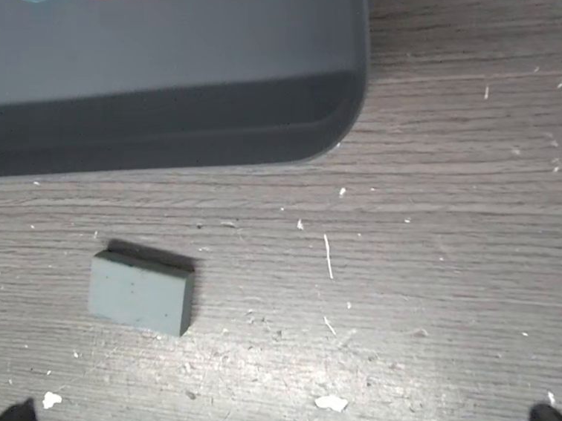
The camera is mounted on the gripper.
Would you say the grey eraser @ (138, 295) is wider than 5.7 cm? No.
